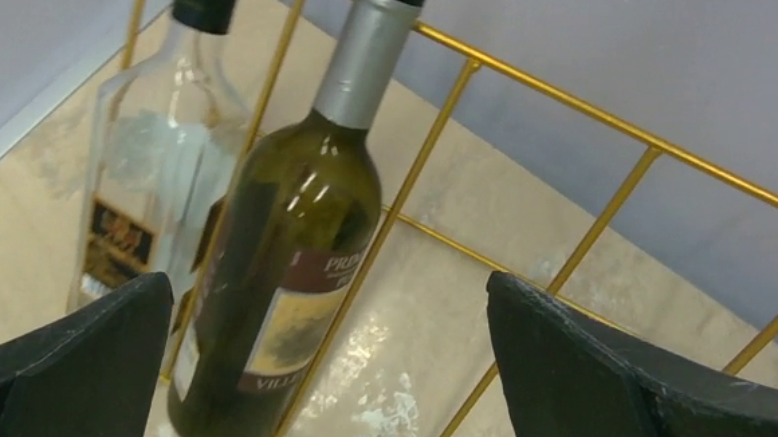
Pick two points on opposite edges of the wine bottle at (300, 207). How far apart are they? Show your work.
Real span ~ 6.9 cm
Endpoints: (237, 178), (369, 239)
Span in the image = sqrt((369 - 237)**2 + (239 - 178)**2) = 145 px
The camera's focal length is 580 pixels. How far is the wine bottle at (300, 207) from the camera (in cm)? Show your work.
Distance from the camera = focal length * real span / span in the image = 580 * 6.9 / 145 = 27.6 cm
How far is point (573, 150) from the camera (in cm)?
44.9
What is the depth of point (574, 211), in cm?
45.2
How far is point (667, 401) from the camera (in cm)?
7.0
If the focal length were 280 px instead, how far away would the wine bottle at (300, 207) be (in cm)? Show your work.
Distance from the camera = focal length * real span / span in the image = 280 * 6.9 / 145 = 13.3 cm
